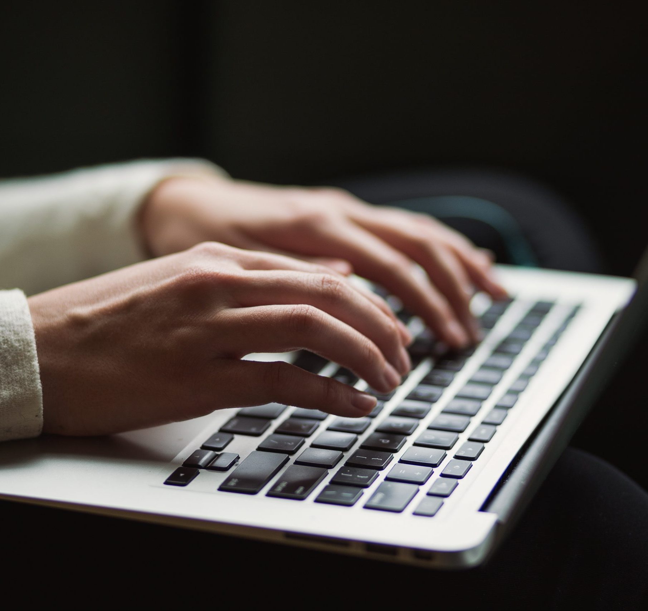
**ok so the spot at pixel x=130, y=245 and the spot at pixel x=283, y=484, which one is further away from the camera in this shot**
the spot at pixel x=130, y=245

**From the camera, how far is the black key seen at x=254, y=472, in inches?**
approx. 17.5 inches

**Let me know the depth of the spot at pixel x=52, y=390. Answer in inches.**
approx. 18.7 inches

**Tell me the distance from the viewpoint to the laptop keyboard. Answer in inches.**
approx. 18.6 inches

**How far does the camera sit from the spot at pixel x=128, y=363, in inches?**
approx. 18.8 inches

